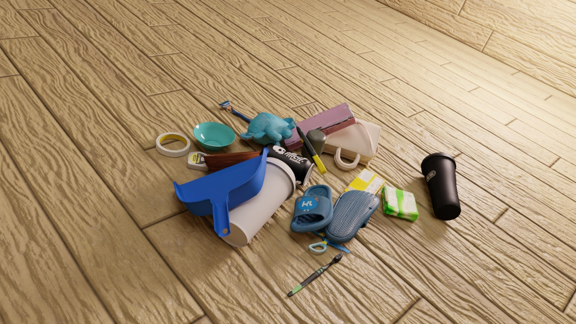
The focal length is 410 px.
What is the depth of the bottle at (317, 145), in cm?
123.0
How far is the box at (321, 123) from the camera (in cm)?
129.7
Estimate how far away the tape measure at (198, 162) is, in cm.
114.0
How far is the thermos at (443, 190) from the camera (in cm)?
124.8
